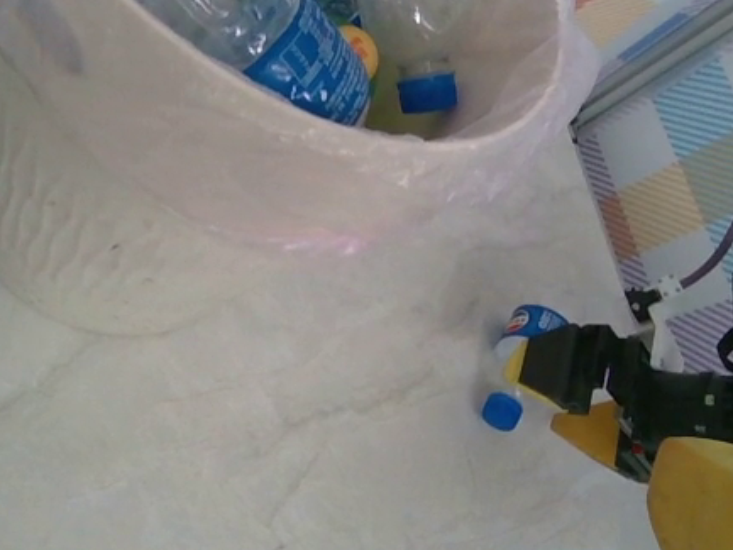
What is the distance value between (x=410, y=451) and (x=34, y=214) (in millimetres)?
350

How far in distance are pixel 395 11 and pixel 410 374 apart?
32.9cm

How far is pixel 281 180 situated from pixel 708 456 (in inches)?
6.33

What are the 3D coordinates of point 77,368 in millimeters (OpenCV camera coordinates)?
(-186, 60, 418)

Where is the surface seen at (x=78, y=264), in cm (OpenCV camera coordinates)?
(-14.8, -0.5, 33.0)

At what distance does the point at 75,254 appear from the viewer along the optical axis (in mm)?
322

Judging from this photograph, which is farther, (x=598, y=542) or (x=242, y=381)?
(x=598, y=542)

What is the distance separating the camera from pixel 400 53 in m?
0.336

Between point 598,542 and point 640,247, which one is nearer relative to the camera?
point 598,542

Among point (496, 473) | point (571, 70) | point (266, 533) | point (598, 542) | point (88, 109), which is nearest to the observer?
point (88, 109)

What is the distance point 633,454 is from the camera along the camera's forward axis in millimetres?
502

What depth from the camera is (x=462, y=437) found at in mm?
581

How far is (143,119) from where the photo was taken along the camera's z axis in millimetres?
203

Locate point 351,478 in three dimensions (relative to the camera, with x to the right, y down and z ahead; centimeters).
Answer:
(-1.2, 15.0, 50.6)

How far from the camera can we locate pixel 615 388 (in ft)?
1.578

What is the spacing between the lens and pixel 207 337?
18.79 inches

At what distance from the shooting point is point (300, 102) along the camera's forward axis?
22.6 cm

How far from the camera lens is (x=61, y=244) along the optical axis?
31.8 centimetres

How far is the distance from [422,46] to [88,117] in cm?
18.1

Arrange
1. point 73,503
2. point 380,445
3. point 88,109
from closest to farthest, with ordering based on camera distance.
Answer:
1. point 88,109
2. point 73,503
3. point 380,445

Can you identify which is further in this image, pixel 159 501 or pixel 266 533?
pixel 266 533

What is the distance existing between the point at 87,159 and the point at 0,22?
2.36 inches

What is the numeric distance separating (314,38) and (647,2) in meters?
0.645
